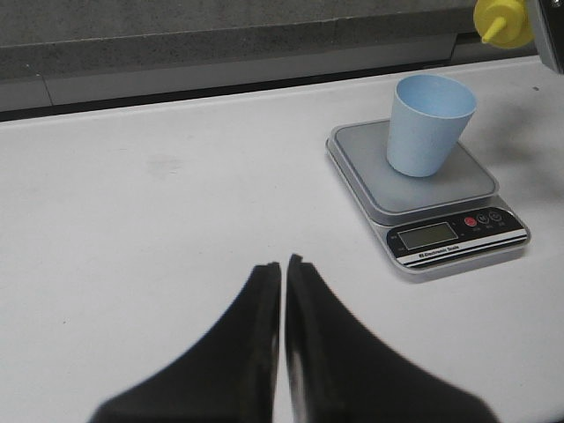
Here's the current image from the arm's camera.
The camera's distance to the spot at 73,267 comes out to 15.5 in.
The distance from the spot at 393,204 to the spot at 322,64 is 11.7 in.
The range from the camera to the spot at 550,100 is 25.2 in.
